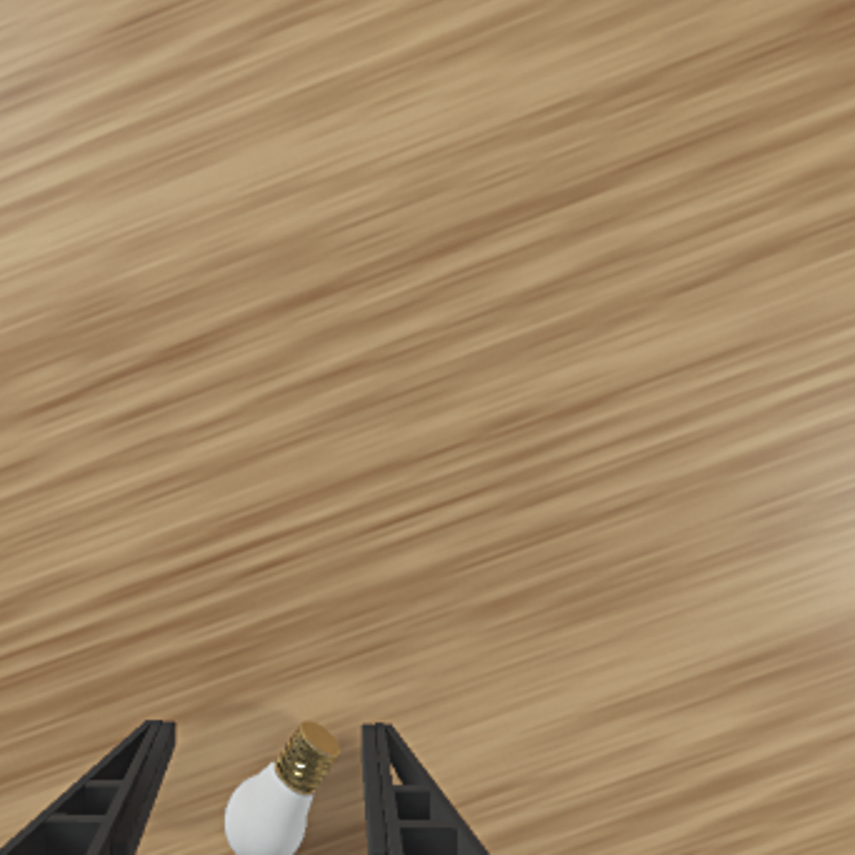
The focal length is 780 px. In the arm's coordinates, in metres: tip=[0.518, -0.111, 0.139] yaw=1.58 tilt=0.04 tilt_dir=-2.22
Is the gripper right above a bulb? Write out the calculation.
Bulb: at (281, 796)
Going straight down, the gripper lands at: (314, 527)
Error right in the picture ≈ -0.008 m
Error up in the picture ≈ -0.085 m
Picture right, in the arm's axes = (cos(yaw), sin(yaw)) = (cos(1.58), sin(1.58)) = (-0.009, 1.000)
Picture up, in the arm's axes = (-sin(yaw), cos(yaw)) = (-1.000, -0.009)
Move = error right × picture right + error up × picture up = -0.008 × (-0.009, 1.000) + (-0.085) × (-1.000, -0.009) = (0.085, -0.007) m
New position = tip + move = (0.518, -0.111) + (0.085, -0.007) = (0.603, -0.118) m
Distance to move = √(0.085² + (-0.007)²) = 0.085 m
Lined up (within 0.02 m)? 0.085 ≥ 0.02, so no
